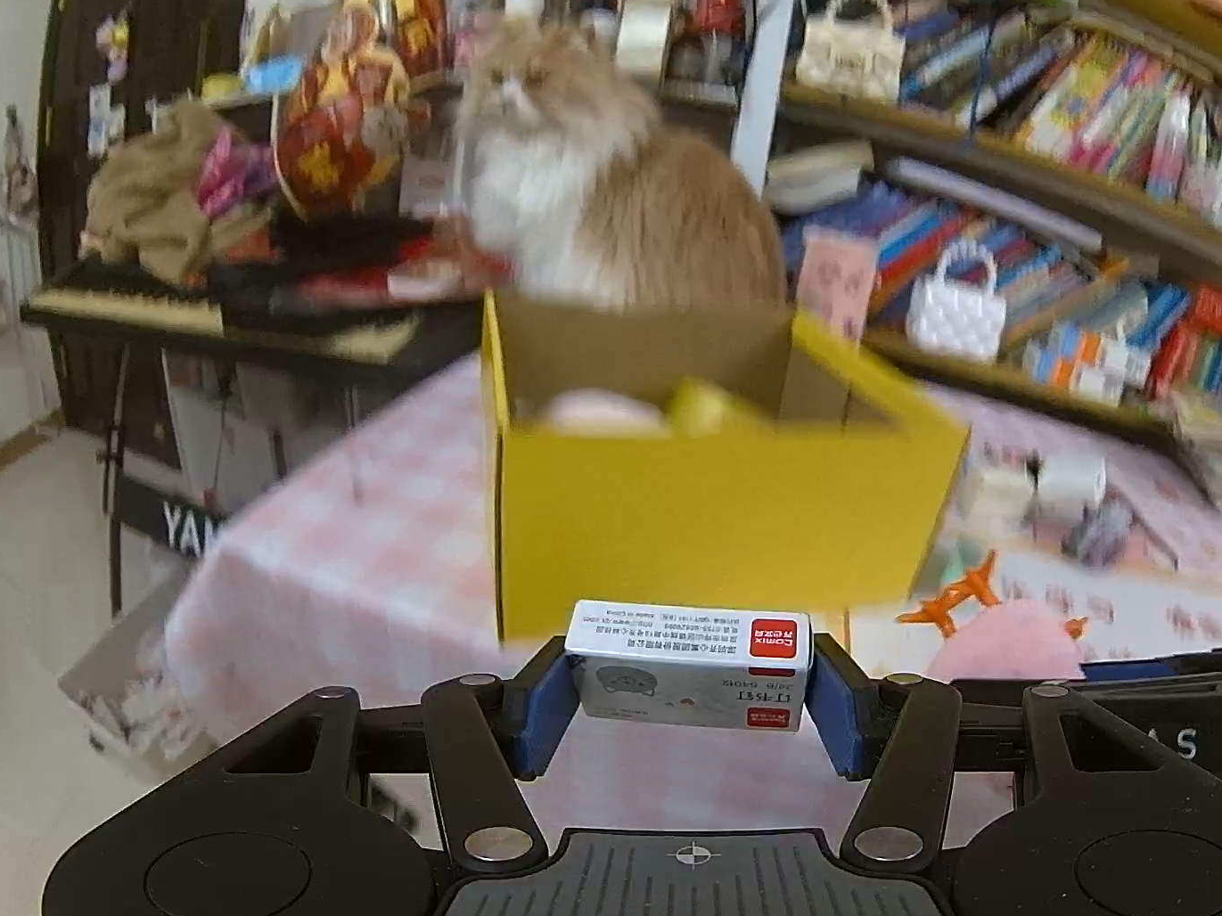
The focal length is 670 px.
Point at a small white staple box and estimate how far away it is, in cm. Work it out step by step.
Pixel: (690, 663)
Opposite edges: (572, 659), (808, 674)
Span in pixels = sqrt((808 - 572)^2 + (674 - 659)^2) = 236 px
Real span ≈ 4.8 cm
Distance from the camera = focal length * real span / span in pixels = 670 * 4.8 / 236 = 13.6 cm
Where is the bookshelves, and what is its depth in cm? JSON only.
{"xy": [1140, 142], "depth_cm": 66.3}
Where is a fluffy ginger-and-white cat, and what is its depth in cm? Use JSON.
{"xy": [596, 177], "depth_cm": 53.2}
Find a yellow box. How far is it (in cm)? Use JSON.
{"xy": [721, 516], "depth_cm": 30.6}
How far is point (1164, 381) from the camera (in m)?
0.800
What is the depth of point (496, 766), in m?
0.076
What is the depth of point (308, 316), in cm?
57.4
